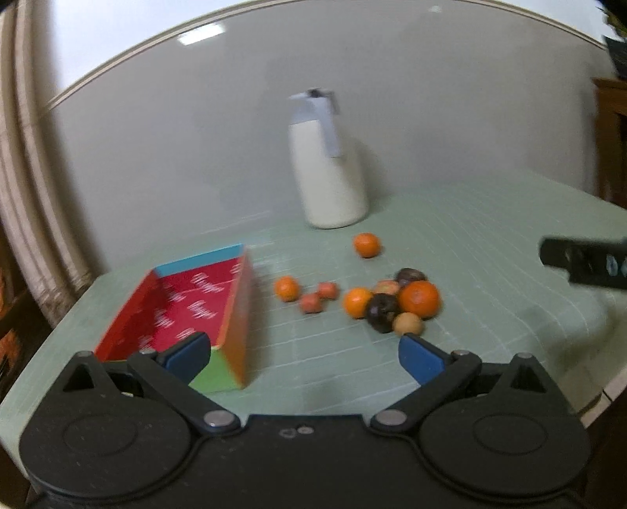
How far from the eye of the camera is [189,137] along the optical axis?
23.46 inches

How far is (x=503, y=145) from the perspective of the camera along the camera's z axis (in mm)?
644

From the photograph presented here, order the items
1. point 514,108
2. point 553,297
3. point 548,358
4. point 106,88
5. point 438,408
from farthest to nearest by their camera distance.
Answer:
point 514,108, point 106,88, point 553,297, point 548,358, point 438,408

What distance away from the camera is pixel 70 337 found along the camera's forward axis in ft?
1.307

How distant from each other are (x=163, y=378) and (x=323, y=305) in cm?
28.1

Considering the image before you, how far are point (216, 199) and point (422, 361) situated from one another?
64.3 centimetres

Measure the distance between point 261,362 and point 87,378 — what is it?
0.221 metres

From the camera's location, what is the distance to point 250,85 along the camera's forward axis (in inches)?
22.06

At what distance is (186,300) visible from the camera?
1.414 ft

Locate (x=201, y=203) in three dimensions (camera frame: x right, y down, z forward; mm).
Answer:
(-256, -147, 665)

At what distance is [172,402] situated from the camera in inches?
2.50

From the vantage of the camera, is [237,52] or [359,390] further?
[237,52]

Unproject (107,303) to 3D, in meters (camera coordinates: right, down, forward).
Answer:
(-0.410, 0.079, 0.497)

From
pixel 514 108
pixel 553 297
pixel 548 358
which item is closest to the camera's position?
pixel 548 358

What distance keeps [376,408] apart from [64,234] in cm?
81.8

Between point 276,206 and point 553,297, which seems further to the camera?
point 276,206

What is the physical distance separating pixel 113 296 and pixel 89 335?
14.0 centimetres

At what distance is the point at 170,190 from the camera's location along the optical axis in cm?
64.4

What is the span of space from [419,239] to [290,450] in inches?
17.32

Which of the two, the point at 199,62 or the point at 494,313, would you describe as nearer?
the point at 494,313

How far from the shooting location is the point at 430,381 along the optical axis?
7.5 cm

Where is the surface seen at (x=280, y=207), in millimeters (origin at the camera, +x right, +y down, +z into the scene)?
(-64, -136, 685)

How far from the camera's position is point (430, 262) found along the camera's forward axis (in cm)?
37.5
